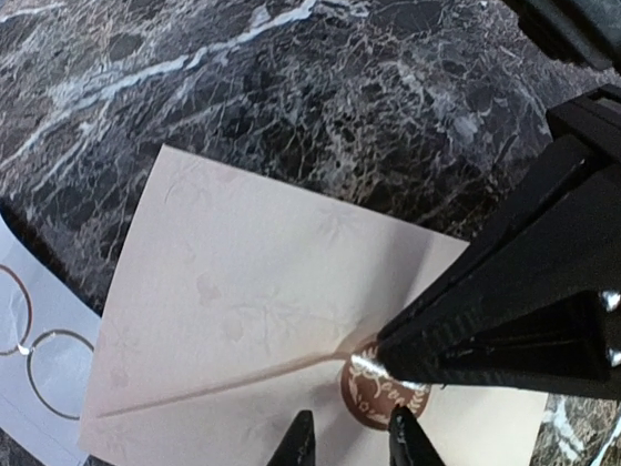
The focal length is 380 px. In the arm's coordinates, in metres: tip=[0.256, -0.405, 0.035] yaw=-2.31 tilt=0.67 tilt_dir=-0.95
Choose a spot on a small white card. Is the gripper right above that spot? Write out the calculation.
Small white card: pixel (48, 326)
Spot straight below the gripper: (343, 407)
Gap right in the picture ≈ -0.101 m
Gap up in the picture ≈ 0.022 m
Picture right, in the arm's axes = (cos(yaw), sin(yaw)) = (cos(-2.31), sin(-2.31)) = (-0.674, -0.739)
Picture up, in the arm's axes = (-sin(yaw), cos(yaw)) = (0.739, -0.674)
Move = gap right × picture right + gap up × picture up = -0.101 × (-0.674, -0.739) + 0.022 × (0.739, -0.674) = (0.084, 0.060) m
Target = tip + move = (0.256, -0.405) + (0.084, 0.060) = (0.340, -0.345) m
Length of the move = √(0.084² + 0.060²) = 0.103 m
Lined up (within 0.02 m)? 0.103 ≥ 0.02, so no
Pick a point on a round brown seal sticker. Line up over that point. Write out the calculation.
Round brown seal sticker: pixel (373, 393)
Spot straight below the gripper: (343, 407)
Gap right in the picture ≈ 0.010 m
Gap up in the picture ≈ 0.004 m
Picture right, in the arm's axes = (cos(yaw), sin(yaw)) = (cos(-2.31), sin(-2.31)) = (-0.674, -0.739)
Picture up, in the arm's axes = (-sin(yaw), cos(yaw)) = (0.739, -0.674)
Move = gap right × picture right + gap up × picture up = 0.010 × (-0.674, -0.739) + 0.004 × (0.739, -0.674) = (-0.004, -0.010) m
Target = tip + move = (0.256, -0.405) + (-0.004, -0.010) = (0.252, -0.415) m
Length of the move = √((-0.004)² + (-0.010)²) = 0.011 m
Lined up already (within 0.02 m)? 0.011 < 0.02, so yes
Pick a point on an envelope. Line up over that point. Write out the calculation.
Envelope: pixel (252, 284)
Spot straight below the gripper: (343, 407)
Gap right in the picture ≈ -0.028 m
Gap up in the picture ≈ 0.040 m
Picture right, in the arm's axes = (cos(yaw), sin(yaw)) = (cos(-2.31), sin(-2.31)) = (-0.674, -0.739)
Picture up, in the arm's axes = (-sin(yaw), cos(yaw)) = (0.739, -0.674)
Move = gap right × picture right + gap up × picture up = -0.028 × (-0.674, -0.739) + 0.040 × (0.739, -0.674) = (0.048, -0.006) m
Target = tip + move = (0.256, -0.405) + (0.048, -0.006) = (0.304, -0.411) m
Length of the move = √(0.048² + (-0.006)²) = 0.048 m
Lined up already (within 0.02 m)? 0.048 ≥ 0.02, so no
